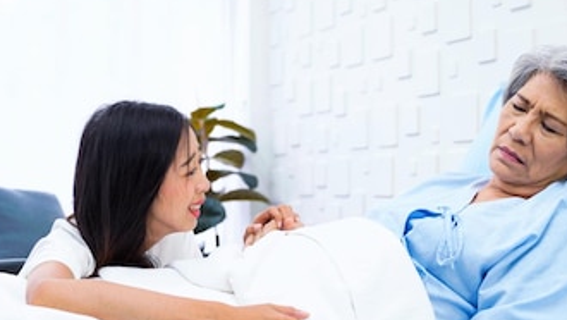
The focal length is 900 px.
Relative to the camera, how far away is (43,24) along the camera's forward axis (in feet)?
14.5

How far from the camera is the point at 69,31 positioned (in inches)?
175

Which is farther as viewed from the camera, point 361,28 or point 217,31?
point 217,31

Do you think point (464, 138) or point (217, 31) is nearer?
point (464, 138)

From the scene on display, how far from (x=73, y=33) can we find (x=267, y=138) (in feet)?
3.58

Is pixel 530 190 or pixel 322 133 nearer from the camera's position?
pixel 530 190

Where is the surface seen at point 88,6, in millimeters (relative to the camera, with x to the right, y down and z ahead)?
(-965, -761, 4490)

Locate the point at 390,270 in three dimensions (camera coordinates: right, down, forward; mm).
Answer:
(174, 180, 1464)

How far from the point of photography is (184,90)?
15.3ft

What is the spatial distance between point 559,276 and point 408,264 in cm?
25

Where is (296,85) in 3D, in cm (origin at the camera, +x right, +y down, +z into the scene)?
(6, -35, 426)

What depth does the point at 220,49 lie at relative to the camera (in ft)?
15.6

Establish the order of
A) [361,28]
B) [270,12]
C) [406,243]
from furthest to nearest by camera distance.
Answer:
[270,12] → [361,28] → [406,243]

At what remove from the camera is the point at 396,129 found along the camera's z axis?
11.0 feet

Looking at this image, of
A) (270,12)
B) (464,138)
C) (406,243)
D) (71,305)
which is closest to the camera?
(71,305)

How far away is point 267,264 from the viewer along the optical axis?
4.97ft

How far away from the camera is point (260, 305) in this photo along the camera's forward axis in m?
1.35

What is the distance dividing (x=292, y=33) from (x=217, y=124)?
1.84 ft

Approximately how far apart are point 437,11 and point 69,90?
6.84ft

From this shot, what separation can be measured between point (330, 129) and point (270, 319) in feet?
8.66

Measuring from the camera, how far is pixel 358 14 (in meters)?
3.68

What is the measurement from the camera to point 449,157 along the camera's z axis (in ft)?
9.90

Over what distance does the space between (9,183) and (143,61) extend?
35.1 inches
